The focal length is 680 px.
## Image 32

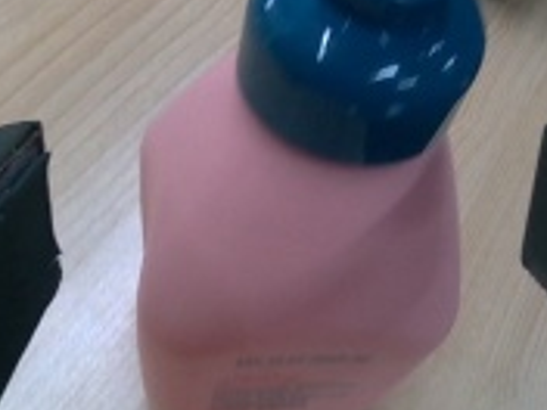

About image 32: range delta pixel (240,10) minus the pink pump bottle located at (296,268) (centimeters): 16
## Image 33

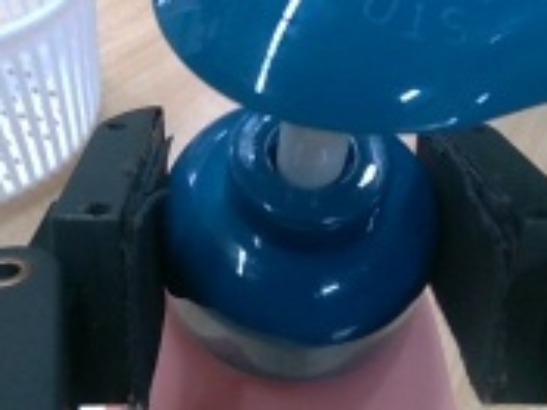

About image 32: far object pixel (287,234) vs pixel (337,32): pixel (287,234)
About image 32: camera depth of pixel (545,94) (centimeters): 29
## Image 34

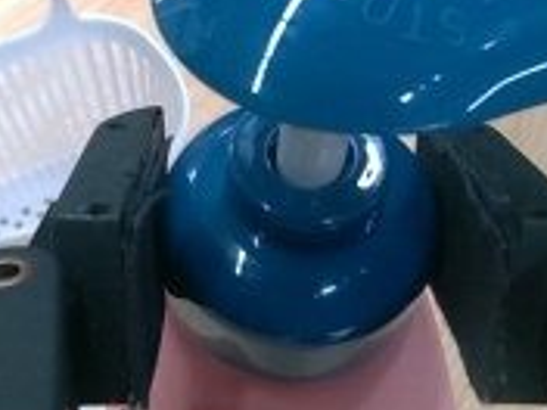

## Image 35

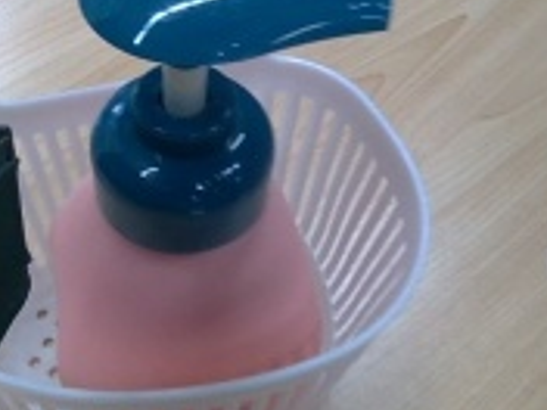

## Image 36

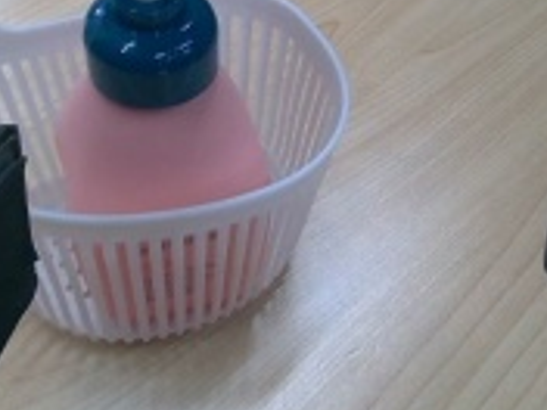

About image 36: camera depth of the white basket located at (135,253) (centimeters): 20
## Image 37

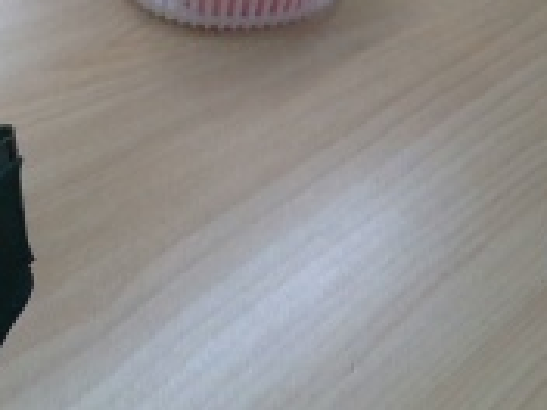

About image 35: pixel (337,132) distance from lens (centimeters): 21
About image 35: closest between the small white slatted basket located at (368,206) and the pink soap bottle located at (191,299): pink soap bottle
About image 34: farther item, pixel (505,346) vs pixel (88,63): pixel (88,63)
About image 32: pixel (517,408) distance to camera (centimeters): 21
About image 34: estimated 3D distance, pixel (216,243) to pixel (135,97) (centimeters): 23
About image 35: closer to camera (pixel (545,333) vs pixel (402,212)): pixel (402,212)
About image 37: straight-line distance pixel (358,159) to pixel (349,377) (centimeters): 10
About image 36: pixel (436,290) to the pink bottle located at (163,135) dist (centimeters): 15
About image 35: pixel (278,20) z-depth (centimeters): 10
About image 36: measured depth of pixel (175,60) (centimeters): 18
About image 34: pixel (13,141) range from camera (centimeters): 30
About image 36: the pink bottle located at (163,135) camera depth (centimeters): 19
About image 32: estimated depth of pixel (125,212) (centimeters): 22
